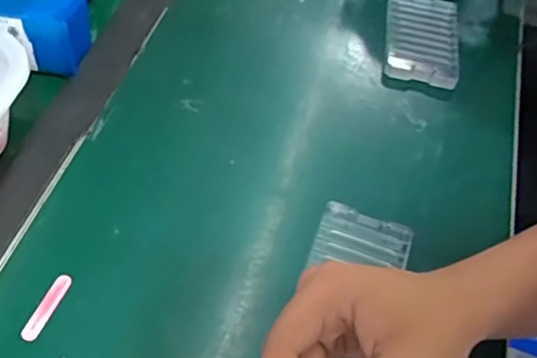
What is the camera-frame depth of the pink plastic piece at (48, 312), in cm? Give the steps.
Edge pixels: (68, 275), (24, 341)
True span parallel to the image plane ~ 5.3 cm
Apparent span = sqrt((68 - 24)**2 + (341 - 275)**2) = 79 px
Focal length ~ 600 px
Distance = focal length * true span / apparent span = 600 * 5.3 / 79 = 40.3 cm
